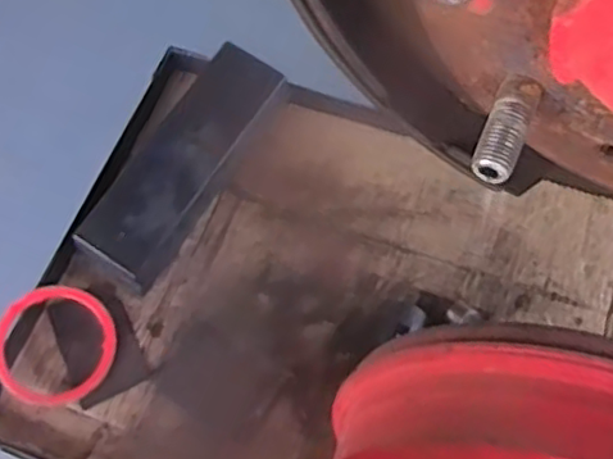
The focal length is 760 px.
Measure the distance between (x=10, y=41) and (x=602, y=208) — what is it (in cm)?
122.9

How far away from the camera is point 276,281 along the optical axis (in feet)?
2.647

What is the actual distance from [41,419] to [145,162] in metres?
0.267

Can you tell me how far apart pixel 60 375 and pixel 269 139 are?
1.091ft

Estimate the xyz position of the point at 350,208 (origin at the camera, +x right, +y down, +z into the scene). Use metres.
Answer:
(0.049, -0.025, 0.834)

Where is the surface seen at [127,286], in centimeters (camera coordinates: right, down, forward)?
(-18.7, 5.8, 80.6)

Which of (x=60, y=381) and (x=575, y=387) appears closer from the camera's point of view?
(x=575, y=387)

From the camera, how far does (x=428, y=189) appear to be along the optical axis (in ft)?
2.721

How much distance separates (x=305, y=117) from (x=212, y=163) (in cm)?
13.6

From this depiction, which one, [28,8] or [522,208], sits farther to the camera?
[28,8]

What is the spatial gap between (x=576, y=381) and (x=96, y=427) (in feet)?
1.543

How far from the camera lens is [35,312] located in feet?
2.563

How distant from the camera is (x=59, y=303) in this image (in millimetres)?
787

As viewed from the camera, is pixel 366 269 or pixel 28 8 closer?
pixel 366 269

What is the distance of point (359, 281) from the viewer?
79.6 cm

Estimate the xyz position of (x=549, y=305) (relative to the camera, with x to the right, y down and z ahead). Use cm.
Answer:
(25.0, 7.6, 79.2)

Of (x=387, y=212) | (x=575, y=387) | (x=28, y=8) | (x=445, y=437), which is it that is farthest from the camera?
(x=28, y=8)

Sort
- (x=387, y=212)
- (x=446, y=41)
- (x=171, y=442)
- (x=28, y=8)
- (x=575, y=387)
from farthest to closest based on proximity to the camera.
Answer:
(x=28, y=8), (x=387, y=212), (x=171, y=442), (x=575, y=387), (x=446, y=41)

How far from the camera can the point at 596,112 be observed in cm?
22.2

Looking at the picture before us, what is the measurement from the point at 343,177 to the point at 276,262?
0.400 ft

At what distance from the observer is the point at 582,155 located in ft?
0.794

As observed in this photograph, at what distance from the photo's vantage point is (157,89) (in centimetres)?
87.8

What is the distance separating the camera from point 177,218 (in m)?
0.776
